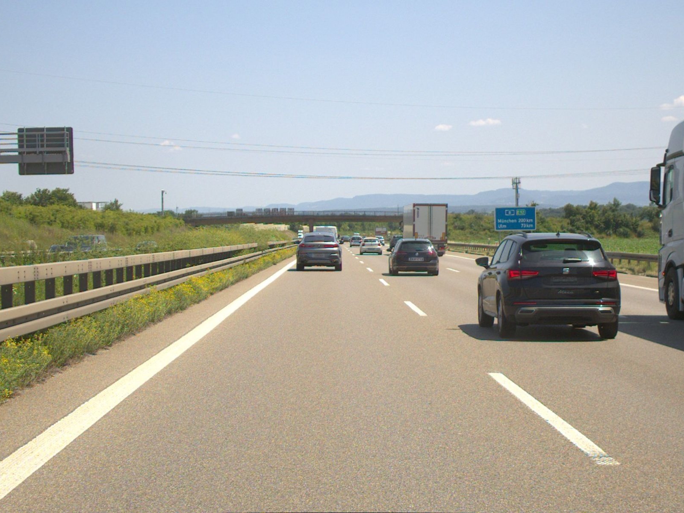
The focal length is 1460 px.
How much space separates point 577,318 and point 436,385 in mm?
4797

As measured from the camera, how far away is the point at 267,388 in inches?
593

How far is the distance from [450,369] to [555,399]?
3384 mm

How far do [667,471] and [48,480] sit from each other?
409 centimetres

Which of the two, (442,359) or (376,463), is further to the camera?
(442,359)

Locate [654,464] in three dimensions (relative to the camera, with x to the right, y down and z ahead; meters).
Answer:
(2.16, 1.43, 10.14)

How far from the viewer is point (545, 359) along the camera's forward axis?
1924 centimetres

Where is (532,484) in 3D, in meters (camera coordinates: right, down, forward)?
(1.21, 1.43, 9.26)

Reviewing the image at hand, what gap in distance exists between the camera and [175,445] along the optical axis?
1094 centimetres

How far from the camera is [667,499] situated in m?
8.83

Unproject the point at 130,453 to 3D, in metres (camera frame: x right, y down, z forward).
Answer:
(-1.51, 1.40, 10.46)

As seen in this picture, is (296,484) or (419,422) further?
(419,422)

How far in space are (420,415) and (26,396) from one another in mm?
3619

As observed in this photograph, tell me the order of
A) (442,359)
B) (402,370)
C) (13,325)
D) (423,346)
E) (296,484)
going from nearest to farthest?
(296,484), (13,325), (402,370), (442,359), (423,346)

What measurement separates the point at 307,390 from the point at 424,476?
17.8ft

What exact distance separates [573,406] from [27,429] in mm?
5106

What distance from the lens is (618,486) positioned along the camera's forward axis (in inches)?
363

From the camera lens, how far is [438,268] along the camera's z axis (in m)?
54.7

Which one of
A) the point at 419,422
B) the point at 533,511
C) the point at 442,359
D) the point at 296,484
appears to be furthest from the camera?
the point at 442,359

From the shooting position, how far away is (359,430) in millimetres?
11836

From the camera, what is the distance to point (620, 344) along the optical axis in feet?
71.5

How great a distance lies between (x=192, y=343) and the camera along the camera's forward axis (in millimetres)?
20988
